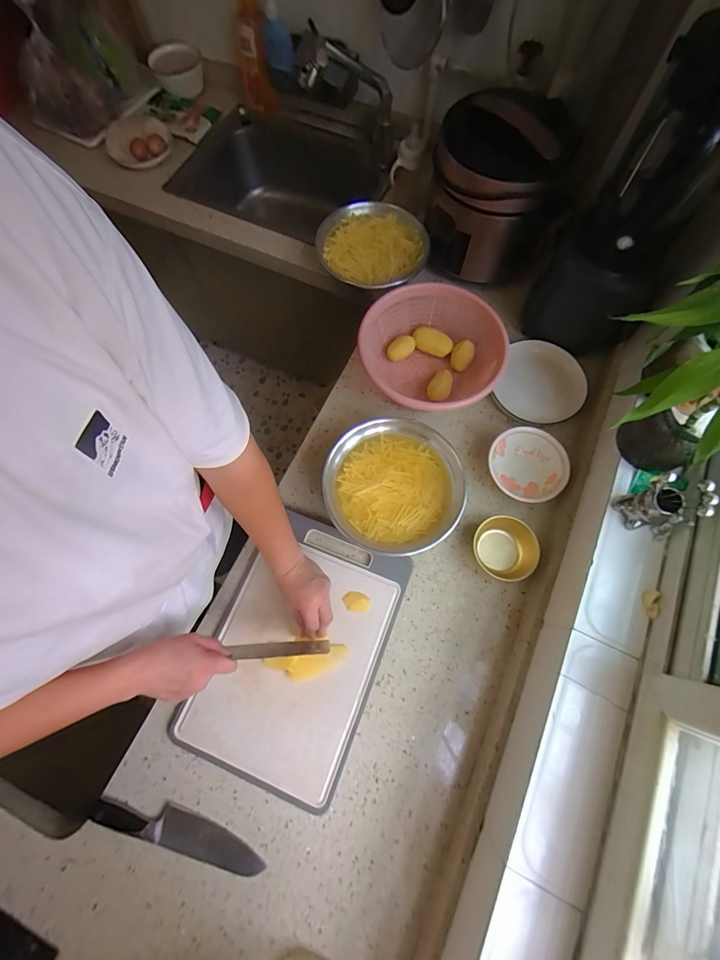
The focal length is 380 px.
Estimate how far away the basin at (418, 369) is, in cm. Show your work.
Edge pixels: (357, 347), (508, 347)
Physical span across the line of sight ≈ 31.5 cm
Span in pixels = 508 - 357 = 151 px
Depth = focal length × physical span / span in pixels = 380 × 31.5 / 151 = 79.3 cm
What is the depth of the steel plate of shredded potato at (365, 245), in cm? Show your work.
Edge pixels: (315, 245), (429, 245)
Physical span across the line of sight ≈ 25.4 cm
Span in pixels = 429 - 315 = 114 px
Depth = focal length × physical span / span in pixels = 380 × 25.4 / 114 = 84.7 cm
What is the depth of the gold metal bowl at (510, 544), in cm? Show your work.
Edge pixels: (472, 549), (540, 549)
Physical span across the line of sight ≈ 12.6 cm
Span in pixels = 540 - 472 = 68 px
Depth = focal length × physical span / span in pixels = 380 × 12.6 / 68 = 70.4 cm
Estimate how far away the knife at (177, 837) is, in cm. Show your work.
Edge pixels: (95, 802), (265, 864)
Physical span across the line of sight ≈ 27.8 cm
Span in pixels = √((265 - 95)² + (864 - 802)²) = 181 px
Depth = focal length × physical span / span in pixels = 380 × 27.8 / 181 = 58.4 cm
